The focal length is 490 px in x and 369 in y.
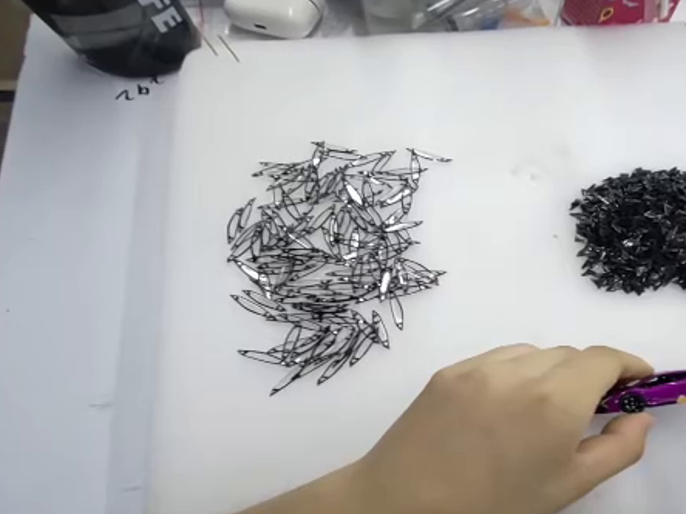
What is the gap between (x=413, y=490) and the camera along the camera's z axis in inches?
5.18

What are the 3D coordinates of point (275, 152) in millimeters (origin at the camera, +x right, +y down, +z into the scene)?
(-31, -72, 297)

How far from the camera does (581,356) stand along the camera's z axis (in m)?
0.152

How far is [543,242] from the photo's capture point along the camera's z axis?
0.780ft

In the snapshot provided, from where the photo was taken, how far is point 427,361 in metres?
0.215

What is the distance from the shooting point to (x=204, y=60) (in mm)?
349

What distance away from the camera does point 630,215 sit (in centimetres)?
22.8

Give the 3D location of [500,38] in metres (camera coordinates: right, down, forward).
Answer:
(0.101, -0.178, 0.321)

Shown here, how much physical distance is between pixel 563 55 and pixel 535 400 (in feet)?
0.947

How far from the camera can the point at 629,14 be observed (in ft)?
1.008

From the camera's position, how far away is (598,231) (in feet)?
0.753

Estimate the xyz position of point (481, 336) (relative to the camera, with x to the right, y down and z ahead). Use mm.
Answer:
(65, 49, 217)

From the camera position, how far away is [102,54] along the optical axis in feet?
1.230
